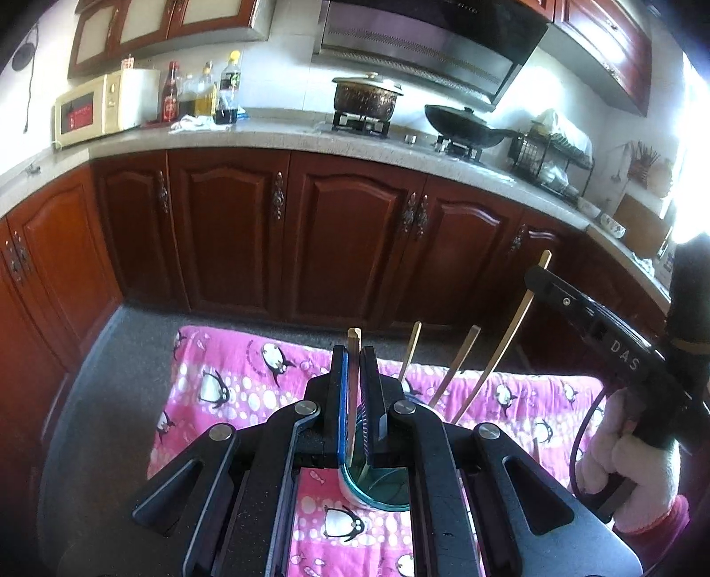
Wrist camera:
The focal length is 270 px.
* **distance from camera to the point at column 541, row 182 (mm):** 1049
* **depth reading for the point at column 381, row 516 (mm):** 262
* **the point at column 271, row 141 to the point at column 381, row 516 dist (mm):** 829
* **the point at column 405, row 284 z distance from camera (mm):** 992
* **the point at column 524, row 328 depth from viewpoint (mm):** 1211
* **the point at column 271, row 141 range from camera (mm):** 639
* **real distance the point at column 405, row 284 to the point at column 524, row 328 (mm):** 771
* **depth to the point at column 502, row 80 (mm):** 835
